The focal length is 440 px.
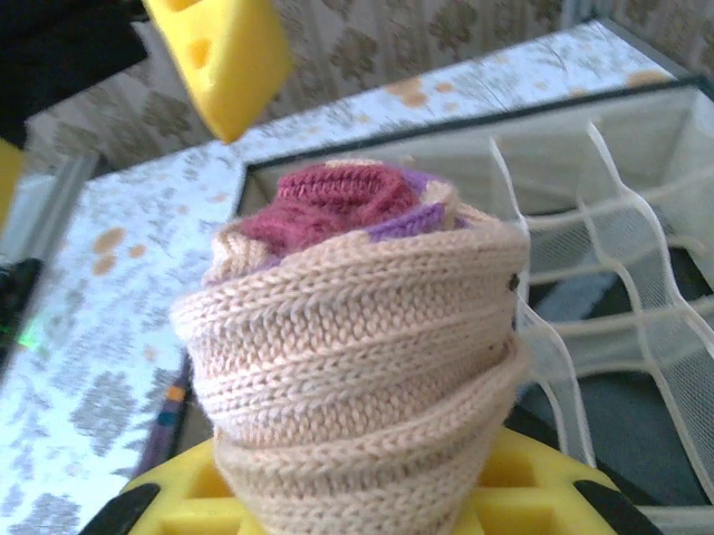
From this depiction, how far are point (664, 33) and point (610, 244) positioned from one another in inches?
14.26

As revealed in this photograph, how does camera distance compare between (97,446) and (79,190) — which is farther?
(79,190)

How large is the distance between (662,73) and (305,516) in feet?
1.84

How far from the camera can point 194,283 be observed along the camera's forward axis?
0.42m

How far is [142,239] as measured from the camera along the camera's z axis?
19.05 inches

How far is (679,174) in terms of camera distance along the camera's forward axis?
29.6cm

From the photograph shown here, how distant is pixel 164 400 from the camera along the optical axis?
34.0cm

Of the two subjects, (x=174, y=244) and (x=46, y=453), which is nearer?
(x=46, y=453)

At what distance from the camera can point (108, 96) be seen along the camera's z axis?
592mm

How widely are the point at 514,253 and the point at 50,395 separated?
44.2 centimetres

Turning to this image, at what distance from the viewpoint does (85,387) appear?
370 mm

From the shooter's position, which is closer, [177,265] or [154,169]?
[177,265]

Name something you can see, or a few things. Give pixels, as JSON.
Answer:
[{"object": "mesh dividers", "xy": [557, 275]}]

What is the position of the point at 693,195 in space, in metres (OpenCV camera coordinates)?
(0.200, -0.043, 0.259)

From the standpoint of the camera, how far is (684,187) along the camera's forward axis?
259 mm

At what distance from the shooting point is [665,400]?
25.4 centimetres

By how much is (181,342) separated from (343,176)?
0.36 meters

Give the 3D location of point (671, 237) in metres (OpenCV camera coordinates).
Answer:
(0.211, -0.020, 0.292)
